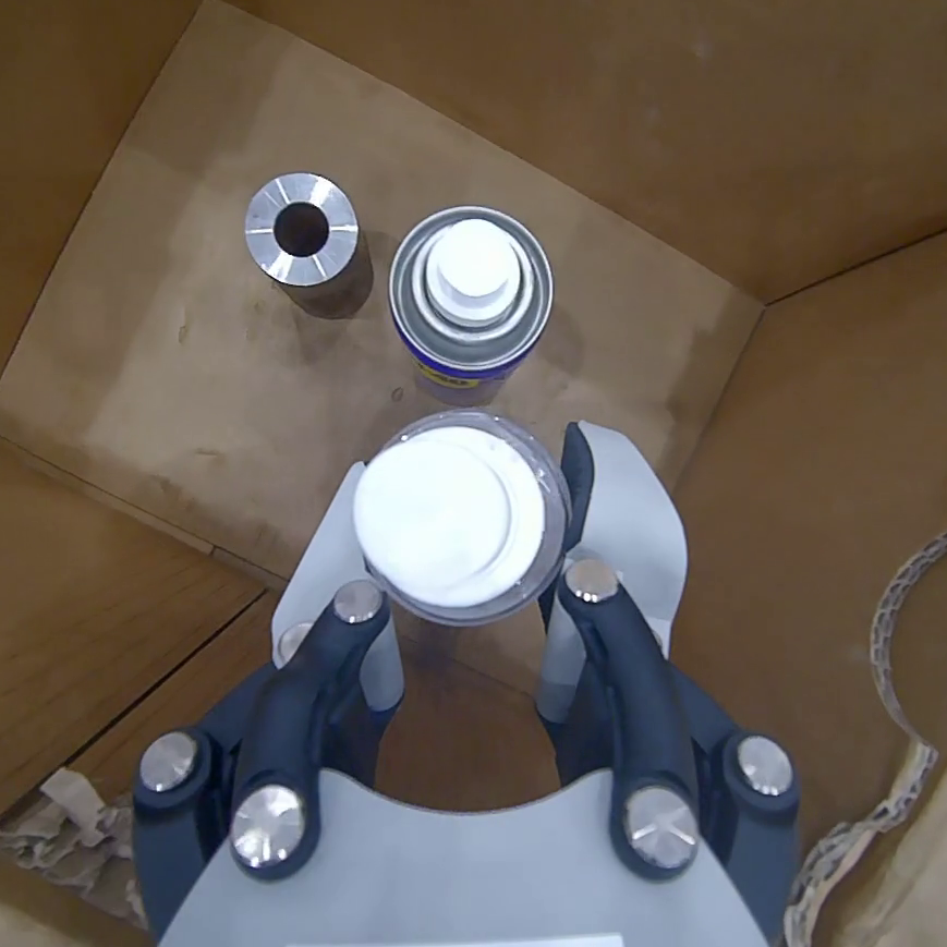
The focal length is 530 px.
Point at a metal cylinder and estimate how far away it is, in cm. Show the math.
Location: (304, 243)
Edges: (275, 283), (351, 207)
Span in pixels = sqrt((351 - 275)^2 + (283 - 207)^2) = 107 px
True span ≈ 3.7 cm
Distance = focal length * true span / span in pixels = 530 * 3.7 / 107 = 18.3 cm
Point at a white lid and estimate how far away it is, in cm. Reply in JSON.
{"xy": [451, 523], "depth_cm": 8.0}
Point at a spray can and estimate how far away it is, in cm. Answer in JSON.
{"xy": [472, 304], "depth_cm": 12.5}
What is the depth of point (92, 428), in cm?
22.6
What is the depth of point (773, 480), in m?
0.19
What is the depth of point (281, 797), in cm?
6.5
